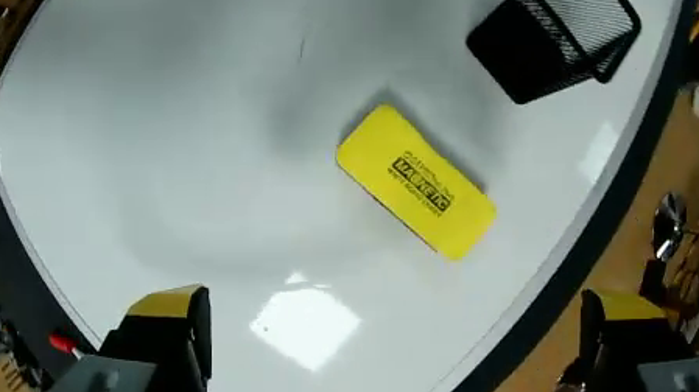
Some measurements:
approx. length of the yellow eraser (cm):
10.7
the yellow eraser_width (cm):
4.7
sensor-to-yellow eraser distance (cm):
20.3
